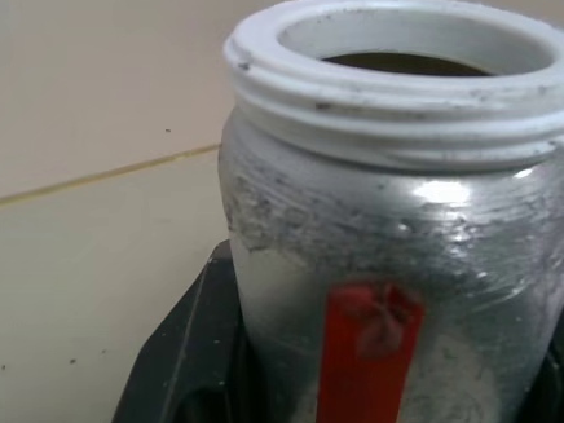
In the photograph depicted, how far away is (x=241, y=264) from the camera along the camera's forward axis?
6.2 cm

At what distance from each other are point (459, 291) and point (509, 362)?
0.042ft

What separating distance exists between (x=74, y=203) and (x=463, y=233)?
0.632 feet

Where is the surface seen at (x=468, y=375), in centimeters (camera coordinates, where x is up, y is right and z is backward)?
(-1.9, 2.1, -5.7)

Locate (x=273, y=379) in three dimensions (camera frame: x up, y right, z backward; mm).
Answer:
(-21, -1, -64)

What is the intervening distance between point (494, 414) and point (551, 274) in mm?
19

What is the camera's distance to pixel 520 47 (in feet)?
0.205

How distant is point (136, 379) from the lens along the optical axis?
0.201 ft

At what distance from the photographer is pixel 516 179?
0.171 ft

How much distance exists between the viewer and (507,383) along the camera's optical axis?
59mm

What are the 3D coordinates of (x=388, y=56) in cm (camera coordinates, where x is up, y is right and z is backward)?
(2.1, 1.5, -6.9)

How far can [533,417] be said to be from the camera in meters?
0.063

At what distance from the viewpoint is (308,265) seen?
56mm

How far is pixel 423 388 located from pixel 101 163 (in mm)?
210

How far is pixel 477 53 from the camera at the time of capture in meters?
0.066

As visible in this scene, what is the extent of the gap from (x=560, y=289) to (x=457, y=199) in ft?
0.064

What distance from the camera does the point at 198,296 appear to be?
0.072m
